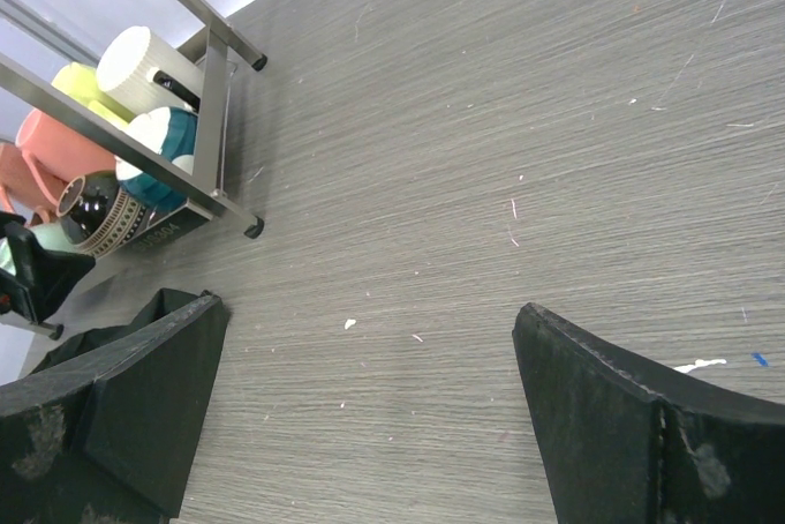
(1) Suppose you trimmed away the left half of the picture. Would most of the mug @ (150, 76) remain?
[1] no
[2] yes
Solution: [1]
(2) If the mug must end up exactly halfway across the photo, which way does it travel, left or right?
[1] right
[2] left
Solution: [1]
